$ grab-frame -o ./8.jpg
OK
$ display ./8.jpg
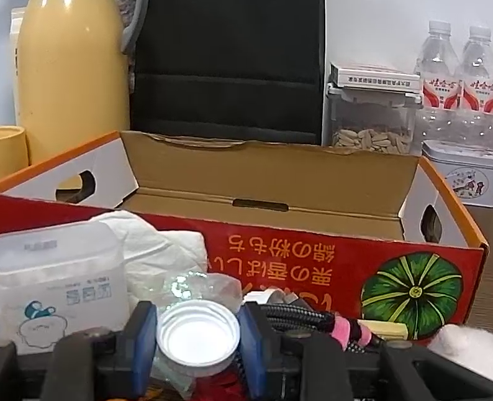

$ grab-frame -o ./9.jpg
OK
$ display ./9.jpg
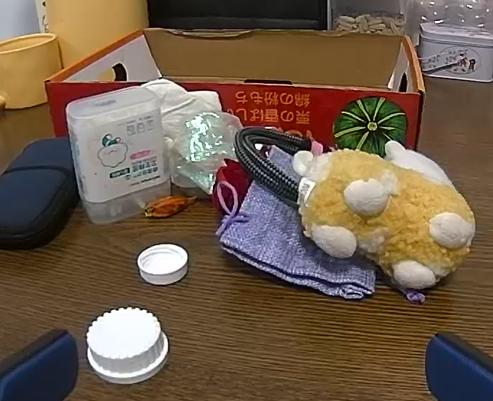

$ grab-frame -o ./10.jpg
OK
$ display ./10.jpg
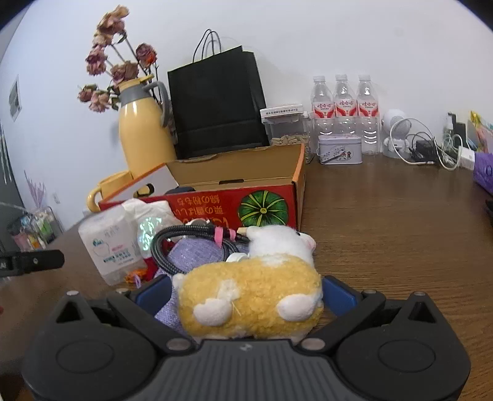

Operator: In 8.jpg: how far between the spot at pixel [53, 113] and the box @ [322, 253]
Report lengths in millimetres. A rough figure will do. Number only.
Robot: 373
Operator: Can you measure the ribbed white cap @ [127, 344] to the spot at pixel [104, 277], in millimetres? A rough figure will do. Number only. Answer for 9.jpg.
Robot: 83
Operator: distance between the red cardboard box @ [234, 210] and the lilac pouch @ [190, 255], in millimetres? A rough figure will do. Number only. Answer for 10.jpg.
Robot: 87
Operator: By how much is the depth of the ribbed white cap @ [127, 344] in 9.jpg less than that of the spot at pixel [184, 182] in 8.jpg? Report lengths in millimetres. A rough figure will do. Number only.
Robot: 251
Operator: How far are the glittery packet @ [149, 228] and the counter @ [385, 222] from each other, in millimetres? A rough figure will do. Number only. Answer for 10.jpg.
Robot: 293
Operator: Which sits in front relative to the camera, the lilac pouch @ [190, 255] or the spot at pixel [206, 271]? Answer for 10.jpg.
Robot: spot at pixel [206, 271]
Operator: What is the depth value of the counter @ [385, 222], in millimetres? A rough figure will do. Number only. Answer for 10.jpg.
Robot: 262
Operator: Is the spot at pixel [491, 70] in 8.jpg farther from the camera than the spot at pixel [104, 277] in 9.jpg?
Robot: yes
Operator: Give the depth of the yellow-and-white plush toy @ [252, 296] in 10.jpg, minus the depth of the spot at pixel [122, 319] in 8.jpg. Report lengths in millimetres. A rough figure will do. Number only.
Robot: -69
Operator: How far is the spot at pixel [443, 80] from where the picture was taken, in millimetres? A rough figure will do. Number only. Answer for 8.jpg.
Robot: 577
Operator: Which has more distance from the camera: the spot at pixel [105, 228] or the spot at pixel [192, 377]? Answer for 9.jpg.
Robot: spot at pixel [105, 228]
